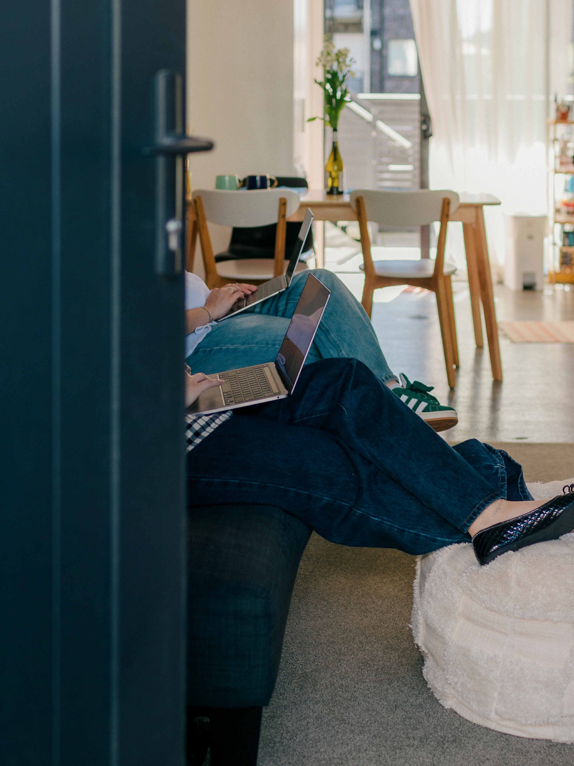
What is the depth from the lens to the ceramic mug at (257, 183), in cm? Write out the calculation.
Edge pixels: (239, 182), (277, 182)
Real span parallel to the image plane ≈ 17.6 cm
Apparent span = 277 - 239 = 38 px
Focal length ≈ 1000 px
Depth = focal length * real span / apparent span = 1000 * 17.6 / 38 = 463.2 cm
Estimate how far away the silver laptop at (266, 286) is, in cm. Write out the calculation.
Edge pixels: (310, 209), (218, 321)
Real span parallel to the image plane ≈ 37.5 cm
Apparent span = sqrt((310 - 218)^2 + (321 - 209)^2) = 145 px
Depth = focal length * real span / apparent span = 1000 * 37.5 / 145 = 258.6 cm
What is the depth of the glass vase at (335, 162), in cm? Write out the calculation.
Edge pixels: (334, 129), (334, 194)
Real span parallel to the image plane ≈ 32.7 cm
Apparent span = 194 - 129 = 65 px
Depth = focal length * real span / apparent span = 1000 * 32.7 / 65 = 503.1 cm
